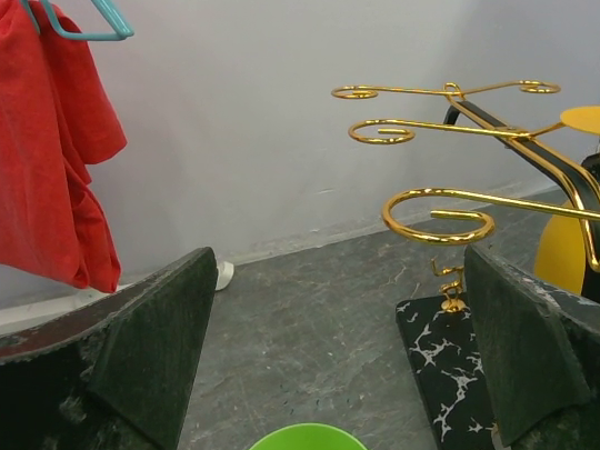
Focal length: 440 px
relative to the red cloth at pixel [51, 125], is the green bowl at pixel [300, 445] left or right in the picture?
Right.

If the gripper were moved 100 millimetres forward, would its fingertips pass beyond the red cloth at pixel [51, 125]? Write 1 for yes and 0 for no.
0

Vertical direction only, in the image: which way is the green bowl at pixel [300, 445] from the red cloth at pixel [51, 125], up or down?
Down.

